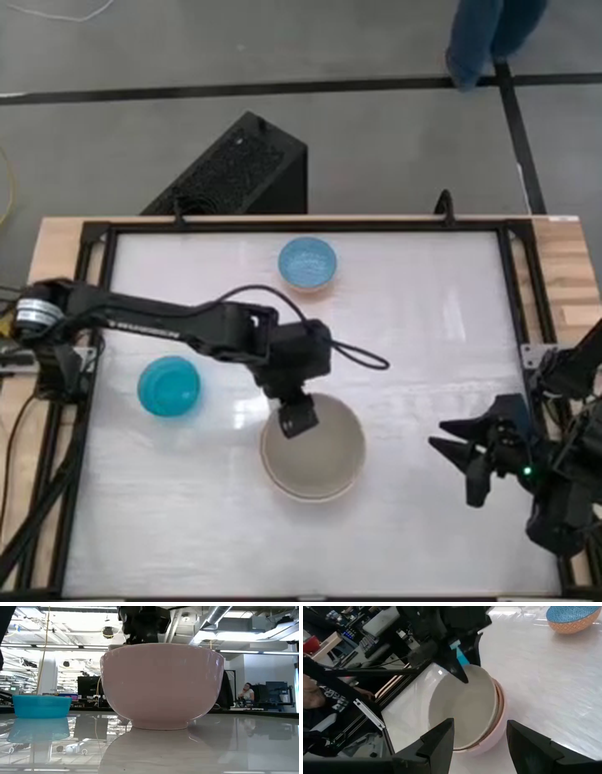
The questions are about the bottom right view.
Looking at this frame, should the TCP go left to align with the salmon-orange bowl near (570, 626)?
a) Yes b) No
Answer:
b
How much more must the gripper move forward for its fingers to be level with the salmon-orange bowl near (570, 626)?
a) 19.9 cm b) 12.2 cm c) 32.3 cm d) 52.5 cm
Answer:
c
